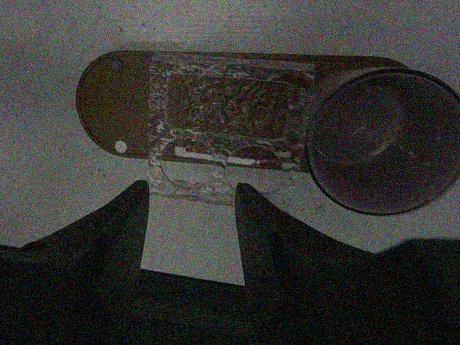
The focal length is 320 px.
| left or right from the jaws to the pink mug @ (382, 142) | Right. |
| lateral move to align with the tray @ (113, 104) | Left: 0.08 m. |
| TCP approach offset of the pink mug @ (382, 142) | 0.09 m. |
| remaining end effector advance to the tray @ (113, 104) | 0.14 m. |
